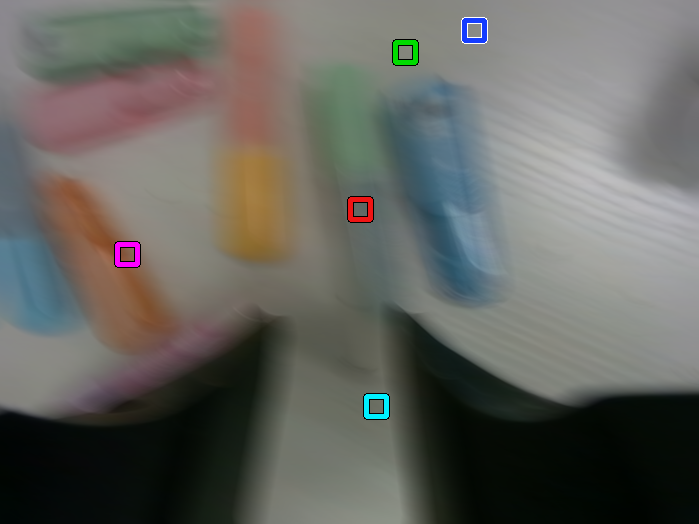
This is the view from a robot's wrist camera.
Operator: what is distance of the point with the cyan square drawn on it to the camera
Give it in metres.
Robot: about 0.178m
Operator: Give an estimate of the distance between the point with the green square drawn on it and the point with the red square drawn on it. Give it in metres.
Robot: about 0.065m
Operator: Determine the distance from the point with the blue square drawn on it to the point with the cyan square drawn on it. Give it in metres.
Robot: about 0.154m
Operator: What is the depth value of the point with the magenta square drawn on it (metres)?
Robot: about 0.189m
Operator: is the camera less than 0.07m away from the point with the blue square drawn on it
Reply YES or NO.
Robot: NO
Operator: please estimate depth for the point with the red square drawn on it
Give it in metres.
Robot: about 0.163m
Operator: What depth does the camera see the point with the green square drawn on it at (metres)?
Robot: about 0.169m
